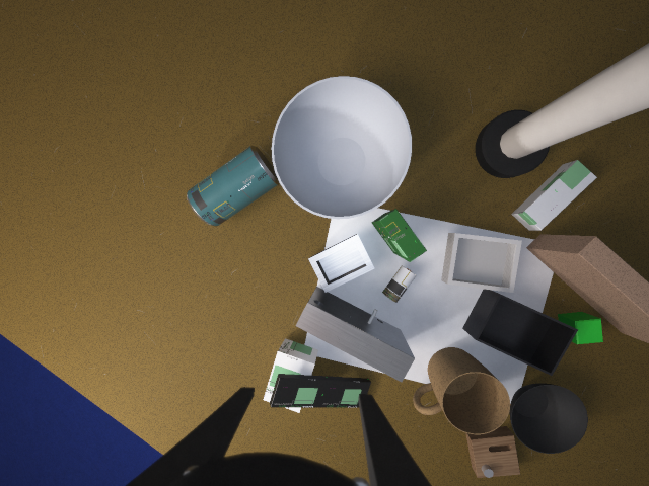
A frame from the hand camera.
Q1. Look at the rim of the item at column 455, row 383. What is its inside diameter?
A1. About 8.0 centimeters.

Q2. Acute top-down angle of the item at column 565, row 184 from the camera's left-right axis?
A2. About 47 deg.

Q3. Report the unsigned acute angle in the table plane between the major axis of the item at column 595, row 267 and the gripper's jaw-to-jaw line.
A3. About 40 deg.

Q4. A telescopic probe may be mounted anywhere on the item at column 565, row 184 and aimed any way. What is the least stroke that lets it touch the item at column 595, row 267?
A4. About 1.4 centimeters.

